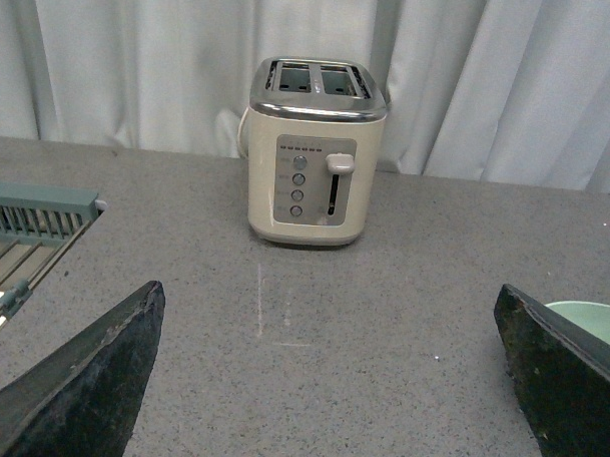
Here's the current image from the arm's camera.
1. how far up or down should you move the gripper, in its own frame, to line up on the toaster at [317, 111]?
down by 0.039 metres
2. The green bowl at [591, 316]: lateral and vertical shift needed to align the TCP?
right by 0.271 metres and down by 0.193 metres
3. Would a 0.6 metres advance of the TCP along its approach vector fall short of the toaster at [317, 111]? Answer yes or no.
no
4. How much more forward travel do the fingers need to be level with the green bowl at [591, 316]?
around 0.196 metres
